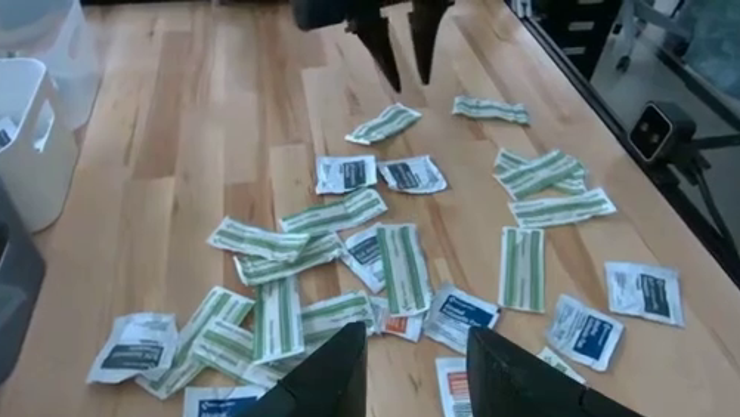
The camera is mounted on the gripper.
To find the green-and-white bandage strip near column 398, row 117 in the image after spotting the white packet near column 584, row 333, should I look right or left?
Left
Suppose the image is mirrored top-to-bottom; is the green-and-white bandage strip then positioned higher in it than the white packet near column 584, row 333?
No
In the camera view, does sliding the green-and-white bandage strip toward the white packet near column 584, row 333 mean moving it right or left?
Right
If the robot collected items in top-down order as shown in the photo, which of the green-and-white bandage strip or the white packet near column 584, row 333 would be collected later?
The white packet
